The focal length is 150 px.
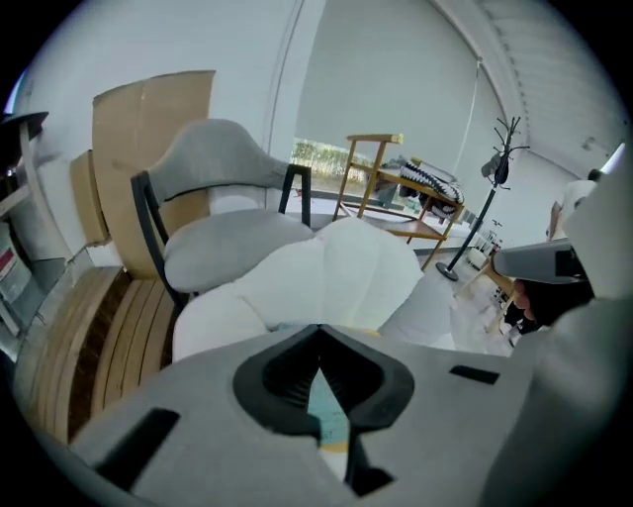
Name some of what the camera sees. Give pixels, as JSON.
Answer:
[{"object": "book", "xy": [324, 411]}]

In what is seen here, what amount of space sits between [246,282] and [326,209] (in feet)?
2.289

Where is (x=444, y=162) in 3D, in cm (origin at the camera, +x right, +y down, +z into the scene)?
(137.0, -97.2, 115.3)

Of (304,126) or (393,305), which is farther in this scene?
(304,126)

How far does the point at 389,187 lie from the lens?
816mm

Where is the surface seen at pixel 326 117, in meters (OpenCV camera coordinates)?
(0.063, -0.804, 0.698)

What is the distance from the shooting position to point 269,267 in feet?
1.043

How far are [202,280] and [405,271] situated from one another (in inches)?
24.72

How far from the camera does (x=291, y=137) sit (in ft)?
1.817

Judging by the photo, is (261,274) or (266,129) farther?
(266,129)

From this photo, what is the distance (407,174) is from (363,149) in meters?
0.484

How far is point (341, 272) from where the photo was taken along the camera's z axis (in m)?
0.432

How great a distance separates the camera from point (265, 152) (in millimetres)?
561

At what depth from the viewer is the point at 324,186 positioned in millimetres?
1016

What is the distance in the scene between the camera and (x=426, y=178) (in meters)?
0.528

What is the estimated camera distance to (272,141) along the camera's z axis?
536 mm

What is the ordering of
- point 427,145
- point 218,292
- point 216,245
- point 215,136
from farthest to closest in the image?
point 427,145 → point 215,136 → point 216,245 → point 218,292

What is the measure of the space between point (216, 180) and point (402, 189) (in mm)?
1088
